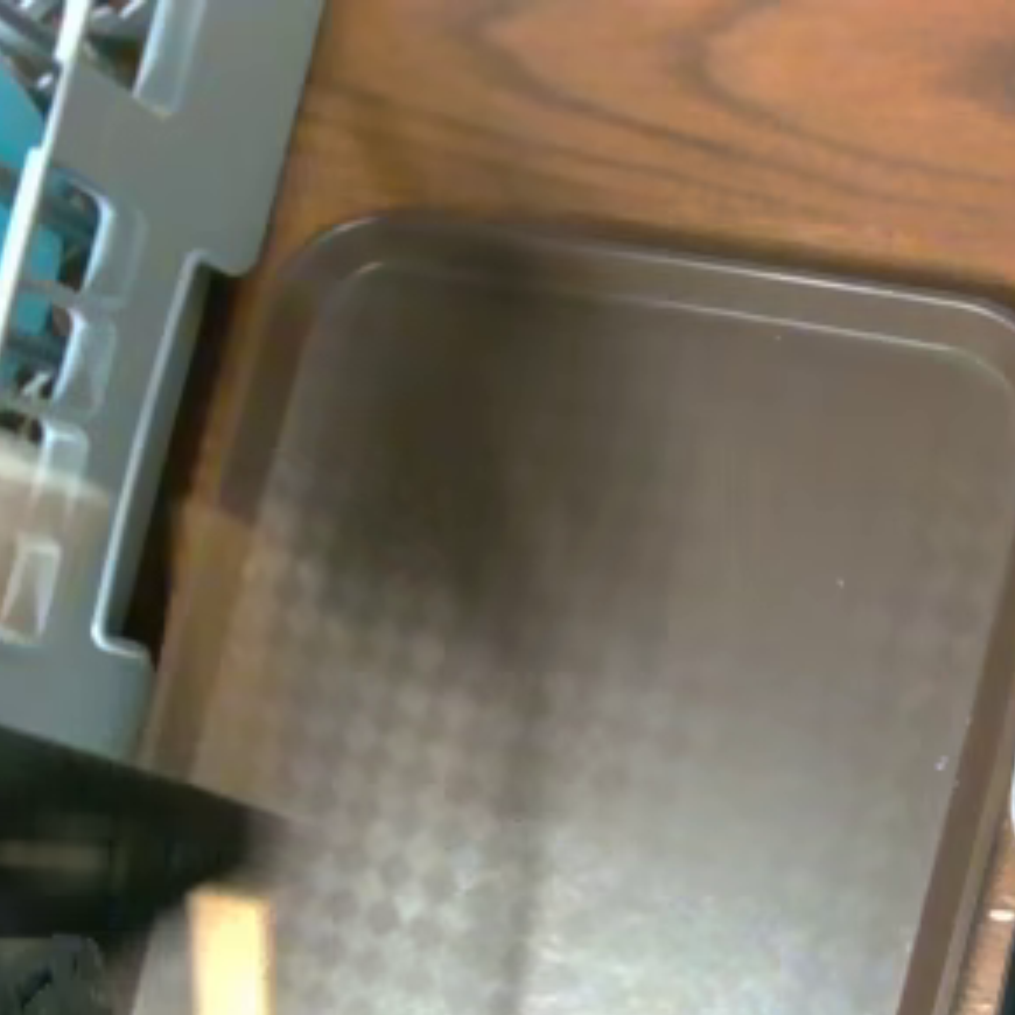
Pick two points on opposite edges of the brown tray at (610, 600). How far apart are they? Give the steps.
Real size: about 31.0 cm
Edges: (159, 690), (989, 841)
Size in pixels = sqrt((989 - 159)^2 + (841 - 690)^2) = 844 px
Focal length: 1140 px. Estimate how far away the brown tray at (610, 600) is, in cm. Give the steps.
Depth = focal length * real size / size in pixels = 1140 * 31.0 / 844 = 41.9 cm
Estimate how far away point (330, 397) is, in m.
0.434
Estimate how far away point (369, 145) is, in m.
0.442
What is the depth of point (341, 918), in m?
0.412
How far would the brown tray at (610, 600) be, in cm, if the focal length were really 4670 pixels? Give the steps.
Depth = focal length * real size / size in pixels = 4670 * 31.0 / 844 = 171.5 cm
